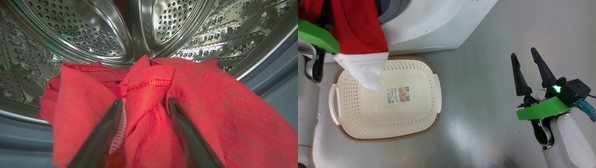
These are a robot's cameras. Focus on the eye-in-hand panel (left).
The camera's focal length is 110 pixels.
Q: Give the 3D distance separating pixel (38,139) and pixel (32,143). Measure in centimeters.
A: About 0.6 cm.
Q: Pixel (35,149) — depth? Measure in centimeters.
A: About 10.8 cm.
Q: the depth at pixel (32,143)? Measure in centimeters.
A: About 10.8 cm.
